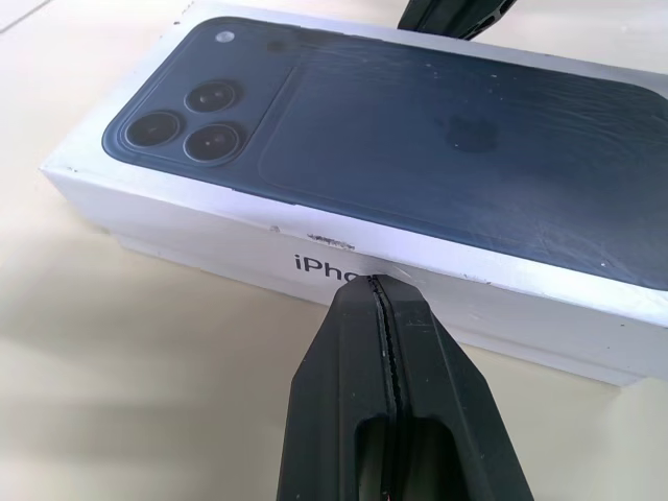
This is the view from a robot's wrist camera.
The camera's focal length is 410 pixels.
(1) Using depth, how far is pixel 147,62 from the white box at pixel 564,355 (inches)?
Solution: 5.9 in
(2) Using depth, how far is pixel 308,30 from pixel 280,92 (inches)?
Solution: 1.4 in
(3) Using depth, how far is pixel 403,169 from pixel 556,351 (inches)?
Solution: 2.5 in
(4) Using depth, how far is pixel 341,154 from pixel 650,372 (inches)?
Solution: 3.7 in
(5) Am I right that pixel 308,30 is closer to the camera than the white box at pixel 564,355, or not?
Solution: nope
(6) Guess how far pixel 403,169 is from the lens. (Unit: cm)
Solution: 10.0 cm
